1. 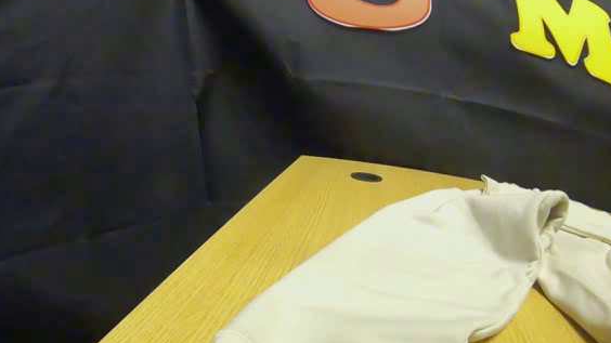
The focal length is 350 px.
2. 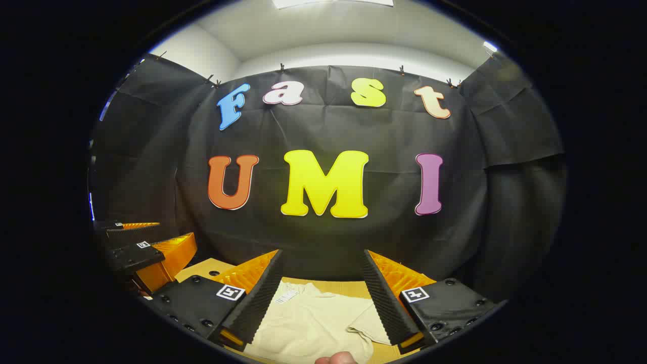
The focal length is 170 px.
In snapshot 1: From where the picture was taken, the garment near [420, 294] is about 21.5 cm away.
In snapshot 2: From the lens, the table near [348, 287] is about 54.1 cm away.
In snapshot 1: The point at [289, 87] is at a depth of 70.0 cm.
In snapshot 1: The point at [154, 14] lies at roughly 61.9 cm from the camera.
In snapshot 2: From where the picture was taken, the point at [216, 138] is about 74.2 cm away.
